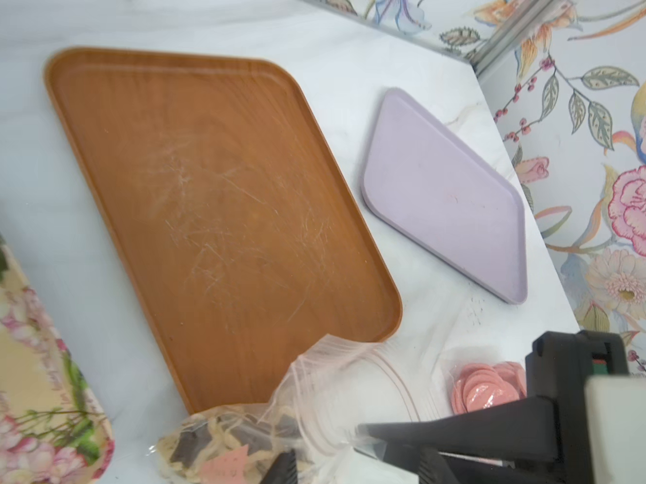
Question: In a per-half count of items, which half's total, right or left, does the smooth lilac tray near (435, 191) add to?
Answer: right

Question: After exchanging the two side halves of this picture, would the left half contain the smooth lilac tray near (435, 191)?
Answer: yes

Question: If you stood in front of the camera looking at it, would the floral tray near (3, 425) be on your right?
Answer: yes

